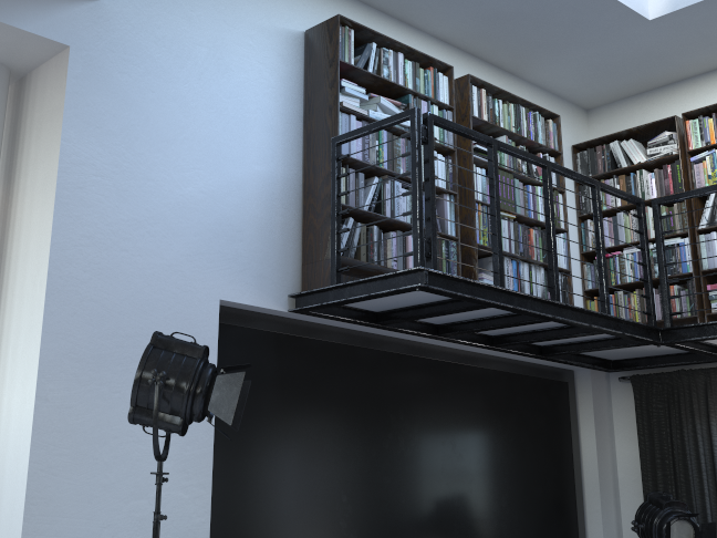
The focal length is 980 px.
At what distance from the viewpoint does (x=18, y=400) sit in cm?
431

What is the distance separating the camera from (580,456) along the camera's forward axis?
24.0ft

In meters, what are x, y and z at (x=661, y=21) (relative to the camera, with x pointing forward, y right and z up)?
(6.54, 2.00, 1.64)

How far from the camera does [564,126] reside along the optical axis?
25.3 feet

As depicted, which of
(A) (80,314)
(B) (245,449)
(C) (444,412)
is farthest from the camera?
(C) (444,412)

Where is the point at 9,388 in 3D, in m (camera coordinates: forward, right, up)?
(4.39, -1.58, -0.54)

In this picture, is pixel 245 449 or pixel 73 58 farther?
pixel 245 449

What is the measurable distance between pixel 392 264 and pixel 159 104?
1.61 meters

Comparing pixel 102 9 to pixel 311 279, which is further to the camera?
pixel 311 279

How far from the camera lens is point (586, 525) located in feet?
23.6

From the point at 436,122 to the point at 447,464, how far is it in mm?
2295

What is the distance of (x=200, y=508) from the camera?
4.73 meters

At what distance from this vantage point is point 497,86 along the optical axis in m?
6.62

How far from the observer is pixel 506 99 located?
680 cm

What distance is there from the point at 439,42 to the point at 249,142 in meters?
2.03

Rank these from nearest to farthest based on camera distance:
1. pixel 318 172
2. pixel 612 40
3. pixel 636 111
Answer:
1. pixel 318 172
2. pixel 612 40
3. pixel 636 111

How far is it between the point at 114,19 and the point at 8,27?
1.93 feet

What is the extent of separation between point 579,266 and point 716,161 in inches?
48.7

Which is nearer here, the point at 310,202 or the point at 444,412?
the point at 310,202

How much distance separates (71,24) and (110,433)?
6.41 ft

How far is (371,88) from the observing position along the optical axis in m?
5.91

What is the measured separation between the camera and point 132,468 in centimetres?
449

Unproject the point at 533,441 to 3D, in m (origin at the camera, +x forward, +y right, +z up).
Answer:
(6.91, 1.18, -1.16)
